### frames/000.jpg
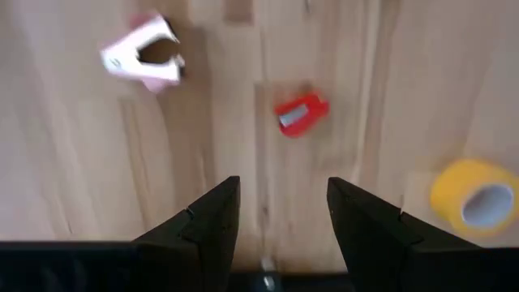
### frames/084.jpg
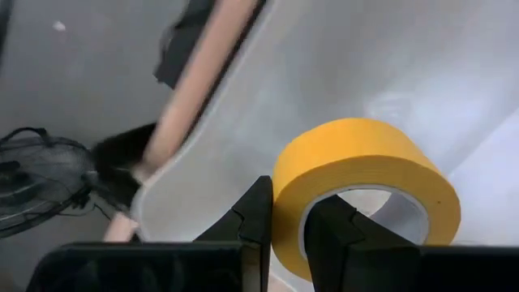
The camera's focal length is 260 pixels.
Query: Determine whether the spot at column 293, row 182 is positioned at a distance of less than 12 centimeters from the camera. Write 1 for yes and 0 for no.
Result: 1
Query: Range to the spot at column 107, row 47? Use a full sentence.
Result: The estimated depth of the spot at column 107, row 47 from the camera is 113.5 centimeters.
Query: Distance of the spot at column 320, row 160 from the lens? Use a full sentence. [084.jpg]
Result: Along the camera's viewing axis, the spot at column 320, row 160 is 7.8 centimeters out.
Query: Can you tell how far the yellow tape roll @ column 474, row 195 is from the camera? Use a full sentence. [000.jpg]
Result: The range from the camera to the yellow tape roll @ column 474, row 195 is 22.6 centimeters.
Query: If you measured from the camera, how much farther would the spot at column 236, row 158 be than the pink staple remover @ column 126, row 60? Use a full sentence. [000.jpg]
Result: Measured from the camera, the spot at column 236, row 158 sits behind the pink staple remover @ column 126, row 60 by 4.1 centimeters.
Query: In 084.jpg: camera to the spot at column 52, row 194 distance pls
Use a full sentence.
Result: The distance between the camera and the spot at column 52, row 194 comes out to 98.3 centimeters.
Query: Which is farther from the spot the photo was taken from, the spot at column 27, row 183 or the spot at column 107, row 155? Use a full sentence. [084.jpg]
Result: Of the spot at column 27, row 183 and the spot at column 107, row 155, the more distant from the viewpoint is the spot at column 27, row 183.
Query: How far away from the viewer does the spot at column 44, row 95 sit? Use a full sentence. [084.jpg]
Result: The estimated depth of the spot at column 44, row 95 from the camera is 127.7 centimeters.
